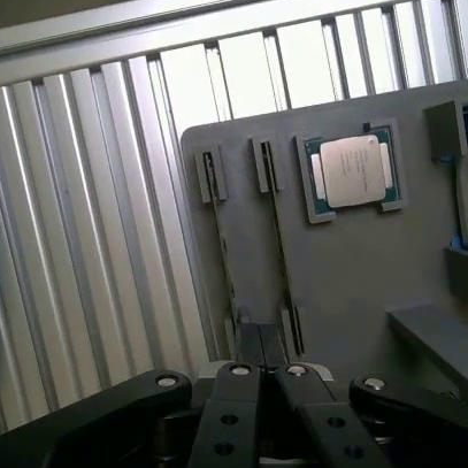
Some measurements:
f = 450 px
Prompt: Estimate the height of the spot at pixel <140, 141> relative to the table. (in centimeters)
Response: approximately 0.0cm

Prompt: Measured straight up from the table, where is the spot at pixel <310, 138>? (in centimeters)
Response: approximately 1.9cm

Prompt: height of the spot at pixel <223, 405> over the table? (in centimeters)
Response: approximately 21.9cm

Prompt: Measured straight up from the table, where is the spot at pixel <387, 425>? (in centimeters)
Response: approximately 21.3cm

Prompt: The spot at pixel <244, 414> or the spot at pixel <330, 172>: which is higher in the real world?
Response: the spot at pixel <244, 414>

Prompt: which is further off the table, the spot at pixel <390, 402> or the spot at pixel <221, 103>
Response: the spot at pixel <390, 402>

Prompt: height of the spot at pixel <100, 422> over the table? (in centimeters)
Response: approximately 22.2cm

